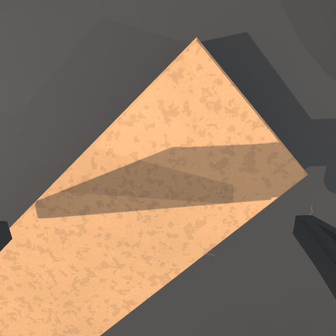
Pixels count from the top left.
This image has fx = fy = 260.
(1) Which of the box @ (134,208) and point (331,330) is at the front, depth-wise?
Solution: the box @ (134,208)
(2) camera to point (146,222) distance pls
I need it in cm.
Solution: 10.3 centimetres
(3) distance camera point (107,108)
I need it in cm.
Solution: 10.9 centimetres
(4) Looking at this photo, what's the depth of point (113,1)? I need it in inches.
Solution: 3.8 inches
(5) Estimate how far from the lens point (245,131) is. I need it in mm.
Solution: 90 millimetres
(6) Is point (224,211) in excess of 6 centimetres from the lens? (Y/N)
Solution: Y
